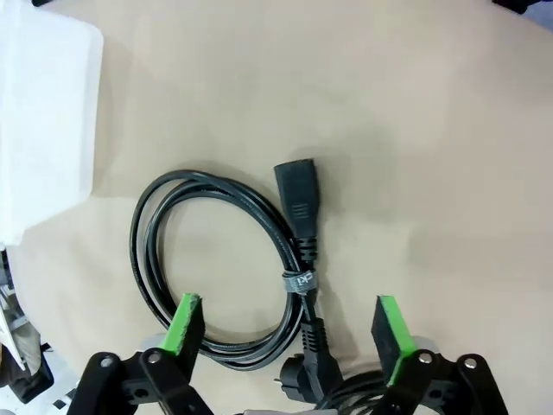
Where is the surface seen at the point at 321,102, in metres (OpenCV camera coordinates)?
(0.025, -0.064, 0.171)

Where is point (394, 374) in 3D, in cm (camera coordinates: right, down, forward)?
(3.9, 5.3, 9.0)

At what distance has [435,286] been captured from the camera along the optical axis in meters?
0.169

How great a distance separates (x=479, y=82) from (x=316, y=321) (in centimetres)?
17.1

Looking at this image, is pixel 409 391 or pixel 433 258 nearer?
pixel 409 391

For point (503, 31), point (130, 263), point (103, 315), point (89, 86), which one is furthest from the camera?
point (103, 315)

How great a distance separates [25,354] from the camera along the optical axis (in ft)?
4.473

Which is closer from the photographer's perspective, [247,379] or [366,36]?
[366,36]

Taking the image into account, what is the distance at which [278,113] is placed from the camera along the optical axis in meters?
0.183

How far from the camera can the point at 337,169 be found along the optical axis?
177 mm

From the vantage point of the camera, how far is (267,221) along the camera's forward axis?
19.2 centimetres

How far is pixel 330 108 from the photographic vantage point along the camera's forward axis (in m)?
0.170

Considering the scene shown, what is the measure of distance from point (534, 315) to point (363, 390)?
0.129 metres

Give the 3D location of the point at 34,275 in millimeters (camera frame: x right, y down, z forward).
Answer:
(-409, 103, 406)

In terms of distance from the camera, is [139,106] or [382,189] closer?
[382,189]

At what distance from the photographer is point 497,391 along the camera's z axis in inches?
2.53

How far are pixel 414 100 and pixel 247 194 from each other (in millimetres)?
113

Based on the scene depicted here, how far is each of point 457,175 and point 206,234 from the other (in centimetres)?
17.2

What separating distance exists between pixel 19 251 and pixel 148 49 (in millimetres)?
463

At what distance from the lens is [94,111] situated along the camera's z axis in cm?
24.0

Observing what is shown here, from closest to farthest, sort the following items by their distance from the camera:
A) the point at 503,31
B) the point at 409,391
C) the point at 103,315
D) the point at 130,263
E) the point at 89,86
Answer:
the point at 409,391 → the point at 503,31 → the point at 89,86 → the point at 130,263 → the point at 103,315

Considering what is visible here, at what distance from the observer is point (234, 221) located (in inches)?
8.42

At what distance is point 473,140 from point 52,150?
294 millimetres
